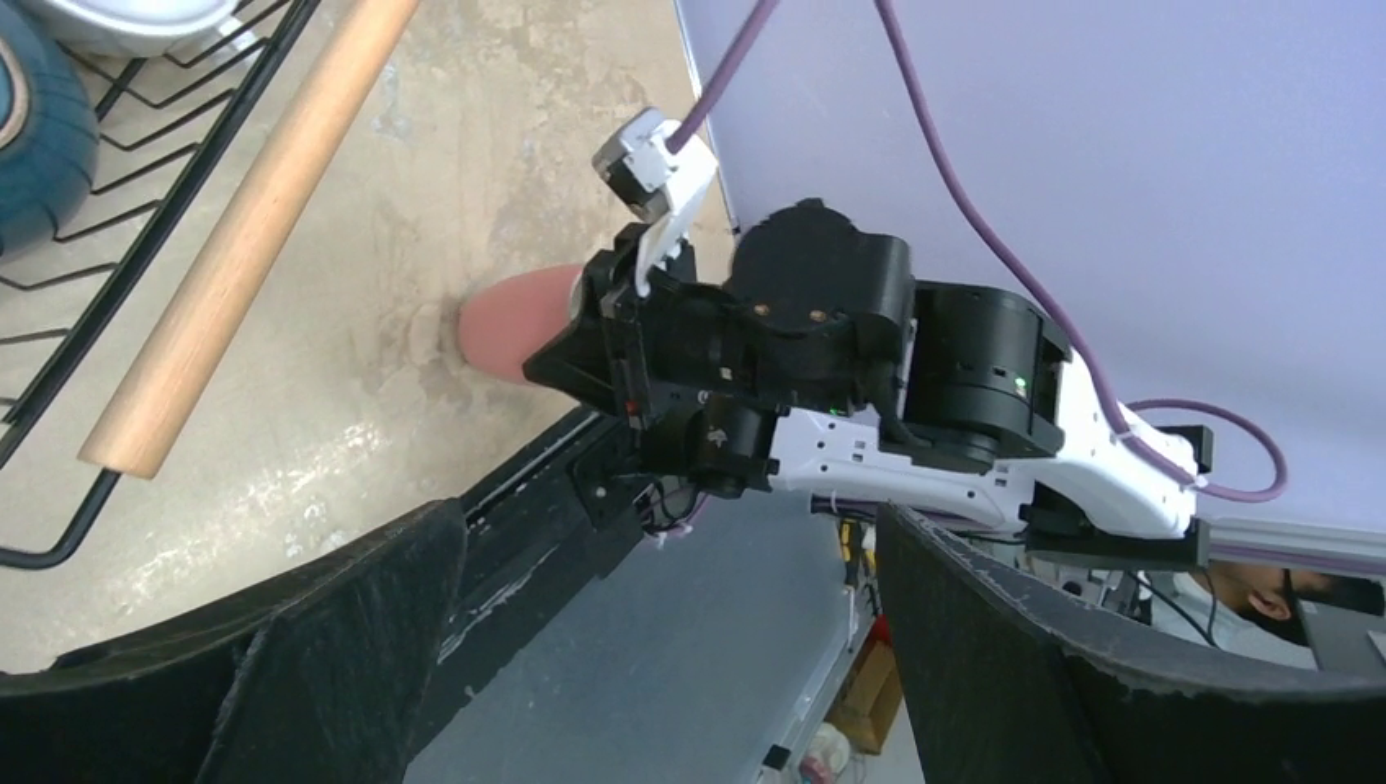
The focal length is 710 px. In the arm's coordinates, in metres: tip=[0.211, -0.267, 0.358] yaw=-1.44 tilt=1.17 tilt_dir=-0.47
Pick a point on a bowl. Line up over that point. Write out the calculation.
Bowl: pixel (151, 36)
Going straight down, the gripper lands at: (133, 450)
Gap right in the image ≈ -0.016 m, after correcting for the viewing angle (in raw pixels, the point is right of the landing spot)
Gap up in the image ≈ 0.182 m
Image right, in the arm's axes = (cos(yaw), sin(yaw)) = (cos(-1.44), sin(-1.44)) = (0.130, -0.991)
Image up, in the arm's axes = (-sin(yaw), cos(yaw)) = (0.991, 0.130)
Move = gap right × image right + gap up × image up = -0.016 × (0.130, -0.991) + 0.182 × (0.991, 0.130) = (0.178, 0.040) m
New position = tip + move = (0.211, -0.267) + (0.178, 0.040) = (0.389, -0.227) m
Length of the move = √(0.178² + 0.040²) = 0.182 m
Already lined up (within 0.02 m)? 0.182 ≥ 0.02, so no
